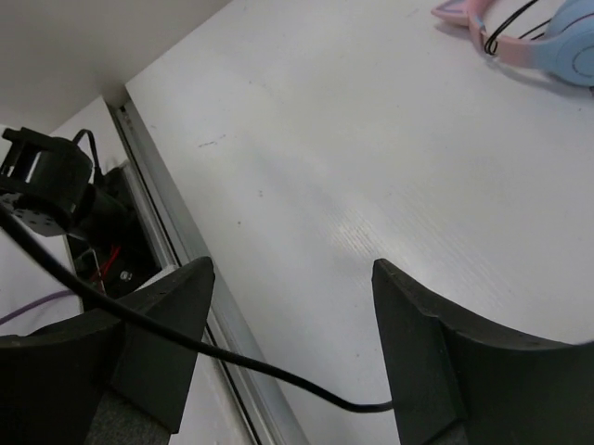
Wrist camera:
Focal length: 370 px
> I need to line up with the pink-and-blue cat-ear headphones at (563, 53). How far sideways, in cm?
right 22.3 centimeters
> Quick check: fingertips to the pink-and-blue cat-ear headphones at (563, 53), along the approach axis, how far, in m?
0.224 meters
